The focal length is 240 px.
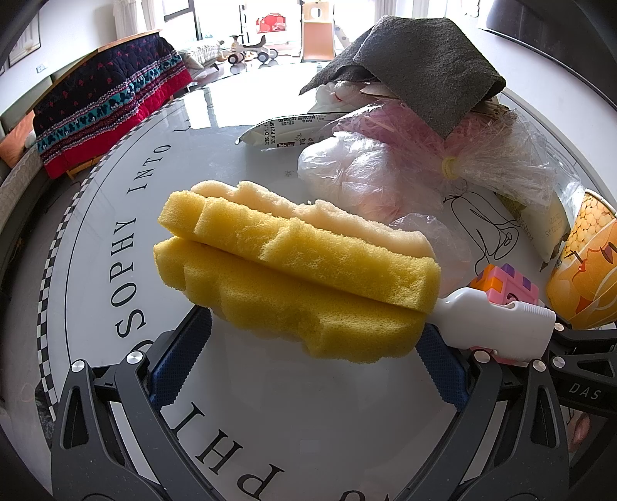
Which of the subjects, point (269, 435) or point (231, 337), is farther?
point (231, 337)

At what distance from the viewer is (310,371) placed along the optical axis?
10.0cm

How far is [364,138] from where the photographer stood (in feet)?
0.434

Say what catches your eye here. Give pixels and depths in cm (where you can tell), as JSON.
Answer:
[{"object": "yellow sponge brush", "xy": [297, 269], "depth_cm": 6.7}, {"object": "yellow paper cup", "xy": [586, 262]}, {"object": "dark grey cloth", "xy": [424, 65], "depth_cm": 10.1}, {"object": "white table", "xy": [269, 404], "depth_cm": 9.0}, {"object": "white snack wrapper", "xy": [289, 130], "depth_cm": 17.4}]

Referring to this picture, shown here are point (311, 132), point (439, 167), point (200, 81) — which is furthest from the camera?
point (200, 81)

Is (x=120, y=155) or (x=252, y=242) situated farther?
(x=120, y=155)

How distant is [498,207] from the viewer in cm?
16.0

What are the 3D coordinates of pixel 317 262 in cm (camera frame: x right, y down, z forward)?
(0.2, 0.4, 6.6)

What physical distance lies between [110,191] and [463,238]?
1.048 feet

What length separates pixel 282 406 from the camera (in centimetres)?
9.0

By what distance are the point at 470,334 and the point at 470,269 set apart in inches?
3.16

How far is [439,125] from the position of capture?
0.366 feet

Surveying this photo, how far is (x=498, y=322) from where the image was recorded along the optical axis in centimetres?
6.1

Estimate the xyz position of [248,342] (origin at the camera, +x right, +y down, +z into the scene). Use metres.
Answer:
(-0.030, 0.047, 0.107)

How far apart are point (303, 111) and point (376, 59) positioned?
5.51 inches

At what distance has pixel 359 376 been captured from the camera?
98 millimetres

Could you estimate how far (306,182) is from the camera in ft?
0.450

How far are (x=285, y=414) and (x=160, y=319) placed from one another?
84 mm
